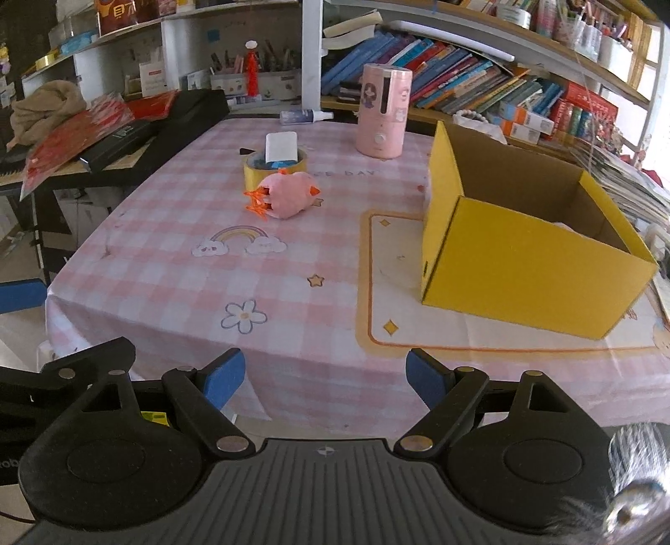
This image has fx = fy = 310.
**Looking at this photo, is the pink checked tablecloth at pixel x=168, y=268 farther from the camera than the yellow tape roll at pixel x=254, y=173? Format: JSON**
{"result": false}

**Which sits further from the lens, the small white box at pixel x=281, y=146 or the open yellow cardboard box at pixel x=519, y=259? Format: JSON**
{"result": "small white box"}

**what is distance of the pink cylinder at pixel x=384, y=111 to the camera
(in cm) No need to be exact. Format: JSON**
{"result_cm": 45}

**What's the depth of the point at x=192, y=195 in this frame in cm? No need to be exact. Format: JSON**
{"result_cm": 41}

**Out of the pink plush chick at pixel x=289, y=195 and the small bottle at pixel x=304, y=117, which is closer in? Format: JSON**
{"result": "pink plush chick"}

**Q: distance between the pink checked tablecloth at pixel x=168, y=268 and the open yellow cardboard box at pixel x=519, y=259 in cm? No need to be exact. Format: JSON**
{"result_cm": 33}

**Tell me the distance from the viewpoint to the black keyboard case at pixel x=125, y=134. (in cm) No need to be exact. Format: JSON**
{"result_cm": 48}

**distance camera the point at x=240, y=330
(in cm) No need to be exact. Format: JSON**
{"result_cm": 26}

